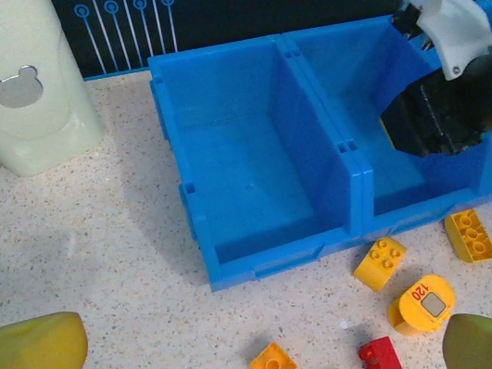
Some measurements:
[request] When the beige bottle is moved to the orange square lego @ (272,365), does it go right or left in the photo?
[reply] Right.
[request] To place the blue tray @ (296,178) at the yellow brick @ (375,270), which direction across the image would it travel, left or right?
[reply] Right.
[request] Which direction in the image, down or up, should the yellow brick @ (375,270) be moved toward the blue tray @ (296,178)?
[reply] Up.
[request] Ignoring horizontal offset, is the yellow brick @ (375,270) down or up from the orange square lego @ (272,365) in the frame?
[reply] Up.
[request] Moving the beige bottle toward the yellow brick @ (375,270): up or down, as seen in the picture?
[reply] Down.
